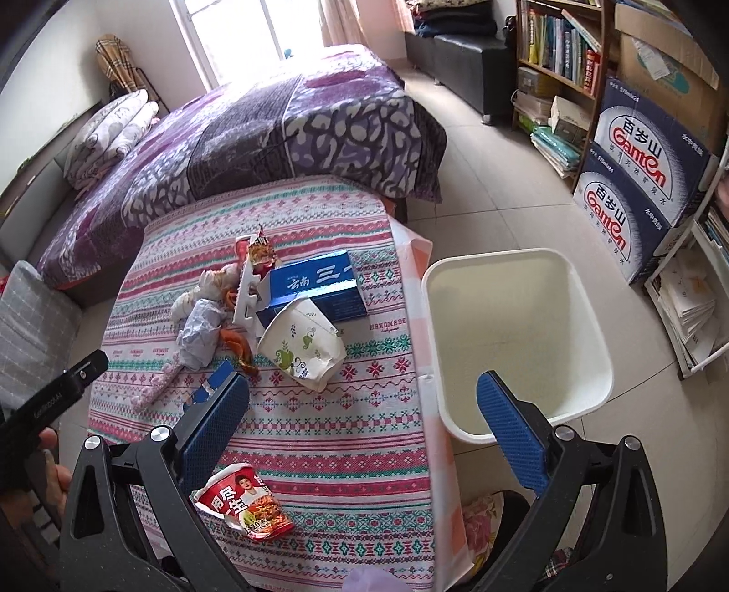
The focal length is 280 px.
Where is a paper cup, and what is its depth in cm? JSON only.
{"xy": [300, 342], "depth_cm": 26.8}
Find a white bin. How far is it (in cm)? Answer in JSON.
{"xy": [512, 313], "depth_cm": 43.1}
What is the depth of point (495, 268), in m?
0.34
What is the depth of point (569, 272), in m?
0.30
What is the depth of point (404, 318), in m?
0.31
